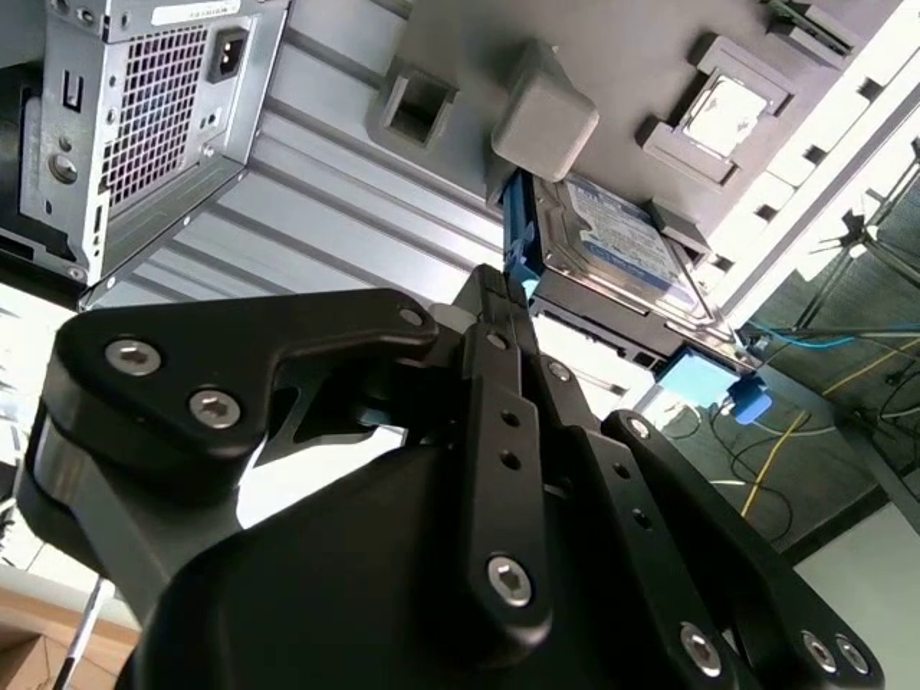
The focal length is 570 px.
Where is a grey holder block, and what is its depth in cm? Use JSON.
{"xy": [548, 121], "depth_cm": 19.1}
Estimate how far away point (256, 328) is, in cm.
9.0
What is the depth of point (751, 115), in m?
0.304
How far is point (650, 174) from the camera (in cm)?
33.6
